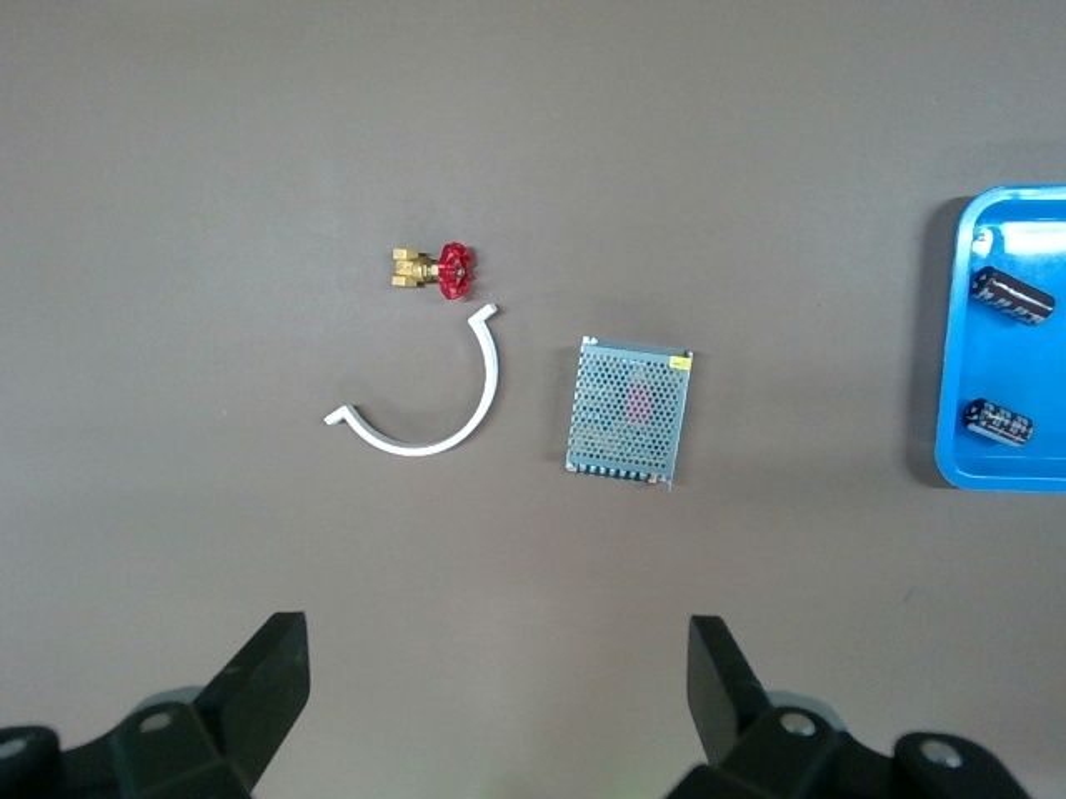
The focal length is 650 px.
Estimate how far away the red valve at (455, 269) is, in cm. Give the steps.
True size ≈ 4.9 cm
Edges: (455, 243), (455, 298)
Apparent size = 298 - 243 = 55 px
Distance from the camera = focal length * true size / apparent size = 650 * 4.9 / 55 = 57.9 cm
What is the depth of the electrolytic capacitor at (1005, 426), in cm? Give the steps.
True size ≈ 6.2 cm
Edges: (964, 409), (1030, 437)
Apparent size = sqrt((1030 - 964)^2 + (437 - 409)^2) = 72 px
Distance from the camera = focal length * true size / apparent size = 650 * 6.2 / 72 = 56.0 cm
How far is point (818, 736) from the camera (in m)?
0.101
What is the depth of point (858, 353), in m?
0.596
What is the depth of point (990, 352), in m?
0.584
